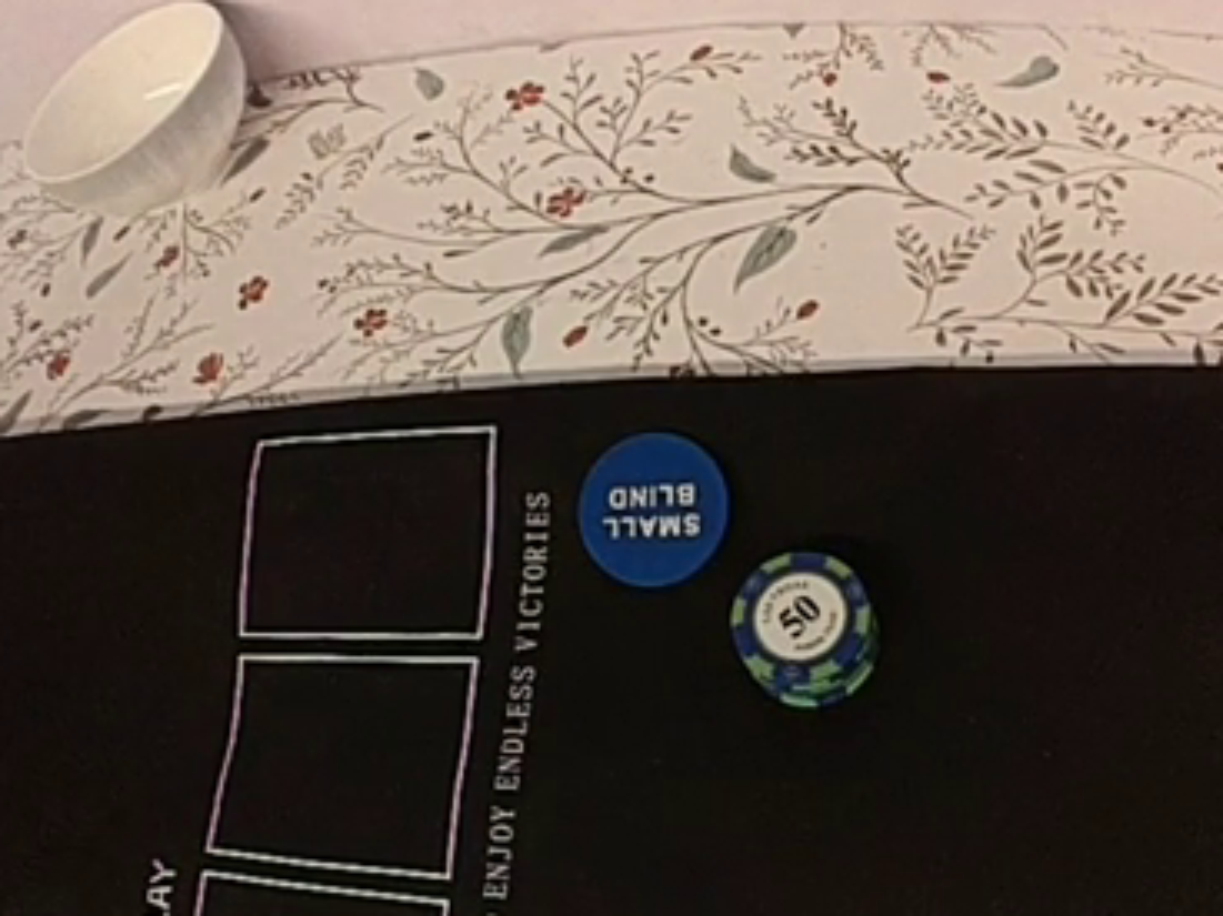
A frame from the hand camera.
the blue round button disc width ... 4.7 centimetres.
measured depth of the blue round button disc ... 35.1 centimetres.
